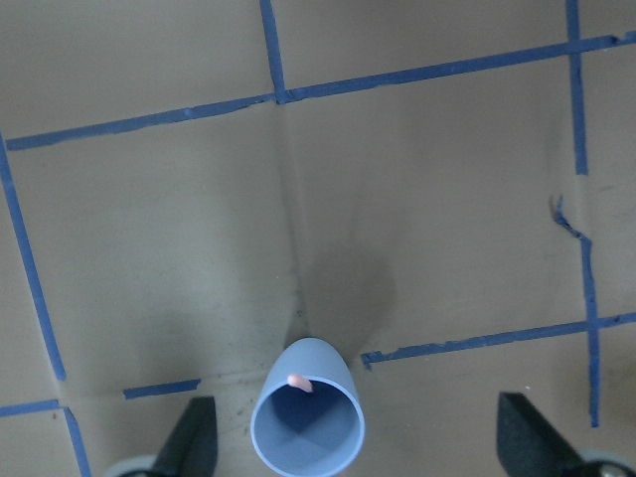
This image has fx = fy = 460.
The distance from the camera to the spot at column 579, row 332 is 17 inches.
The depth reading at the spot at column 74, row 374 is 17 inches.
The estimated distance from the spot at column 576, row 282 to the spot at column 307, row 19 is 13 inches.
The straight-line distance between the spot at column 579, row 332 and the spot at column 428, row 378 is 6 inches.
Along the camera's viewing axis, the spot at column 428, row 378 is 17 inches out.
